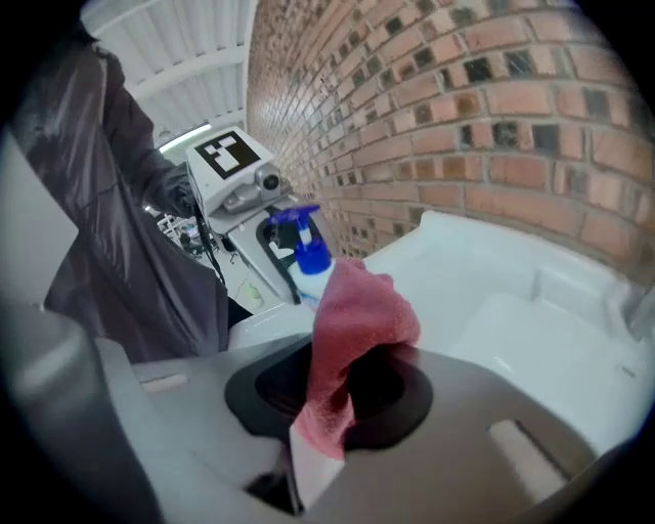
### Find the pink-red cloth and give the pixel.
(353, 337)

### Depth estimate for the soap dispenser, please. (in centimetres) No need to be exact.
Approx. 12 cm.

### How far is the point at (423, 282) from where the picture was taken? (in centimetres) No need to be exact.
Approx. 24 cm.

